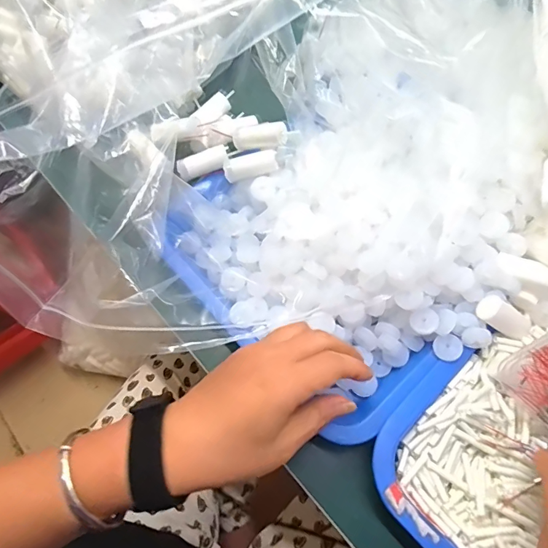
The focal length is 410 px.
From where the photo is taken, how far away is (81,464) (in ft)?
0.796

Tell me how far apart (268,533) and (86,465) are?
378mm

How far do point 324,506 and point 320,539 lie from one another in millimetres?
214

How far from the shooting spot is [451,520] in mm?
288

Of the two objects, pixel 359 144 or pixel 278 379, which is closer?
pixel 278 379

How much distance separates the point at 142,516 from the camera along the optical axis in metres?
0.440

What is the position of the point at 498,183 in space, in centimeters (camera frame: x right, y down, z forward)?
(18.9, -7.6, 34.8)

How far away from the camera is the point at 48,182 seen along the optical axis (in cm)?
27.6

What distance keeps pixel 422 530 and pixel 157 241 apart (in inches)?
11.24

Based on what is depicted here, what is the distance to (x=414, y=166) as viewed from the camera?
0.364 m

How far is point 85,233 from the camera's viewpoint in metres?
0.326

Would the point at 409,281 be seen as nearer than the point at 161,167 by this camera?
Yes

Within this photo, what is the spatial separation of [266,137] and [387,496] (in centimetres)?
29.4

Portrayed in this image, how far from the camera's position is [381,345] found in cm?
33.1

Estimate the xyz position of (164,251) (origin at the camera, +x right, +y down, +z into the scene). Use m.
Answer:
(-0.093, -0.019, 0.352)

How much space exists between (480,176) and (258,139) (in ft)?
0.635

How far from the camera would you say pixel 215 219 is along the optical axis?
1.293 feet

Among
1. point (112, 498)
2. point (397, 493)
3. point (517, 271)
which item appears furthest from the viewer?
point (517, 271)

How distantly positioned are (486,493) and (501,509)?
0.013m

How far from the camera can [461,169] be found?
1.179ft

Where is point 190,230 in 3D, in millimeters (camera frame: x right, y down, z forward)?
(-79, -41, 387)

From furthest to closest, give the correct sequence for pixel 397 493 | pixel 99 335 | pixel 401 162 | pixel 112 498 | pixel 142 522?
1. pixel 99 335
2. pixel 142 522
3. pixel 401 162
4. pixel 397 493
5. pixel 112 498

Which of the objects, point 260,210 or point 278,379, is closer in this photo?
point 278,379
